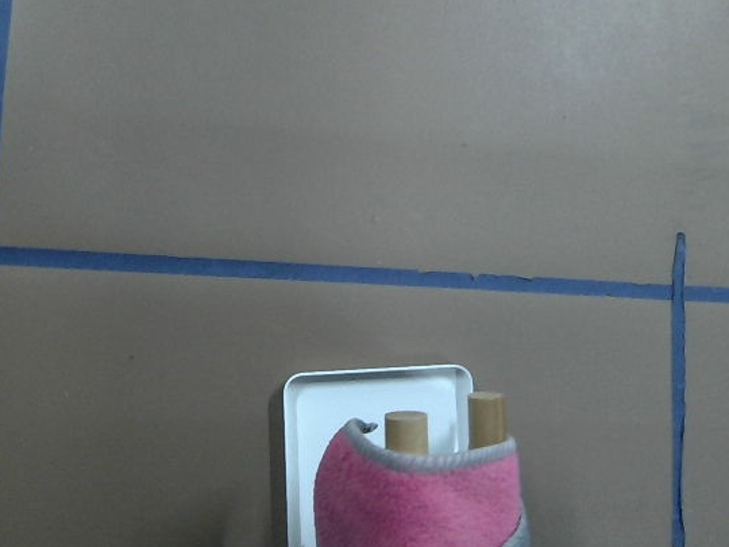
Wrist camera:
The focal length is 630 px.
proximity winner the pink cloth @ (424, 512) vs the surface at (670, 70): the pink cloth @ (424, 512)
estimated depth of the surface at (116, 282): 33.4 centimeters
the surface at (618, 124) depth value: 39.5 centimeters
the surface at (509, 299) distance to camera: 37.4 centimeters
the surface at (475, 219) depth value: 37.3 centimeters
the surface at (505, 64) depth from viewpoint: 38.4 centimeters
